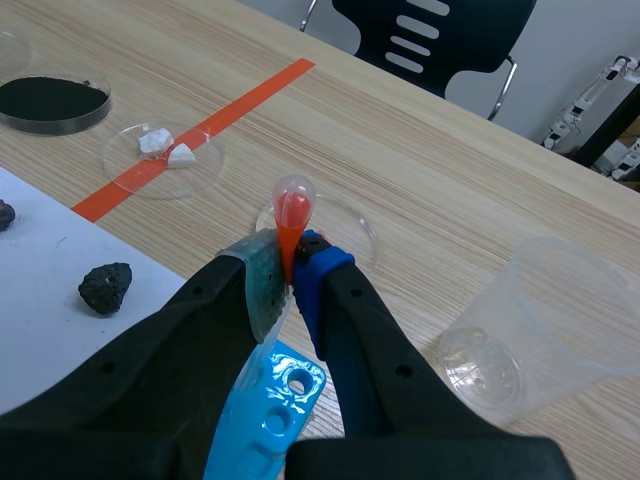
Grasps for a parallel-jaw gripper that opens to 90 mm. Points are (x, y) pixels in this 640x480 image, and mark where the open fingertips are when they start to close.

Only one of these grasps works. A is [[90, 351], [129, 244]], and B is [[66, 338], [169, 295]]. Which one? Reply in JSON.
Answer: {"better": "A", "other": "slips"}

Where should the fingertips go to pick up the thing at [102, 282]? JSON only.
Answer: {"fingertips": [[71, 279], [144, 302]]}

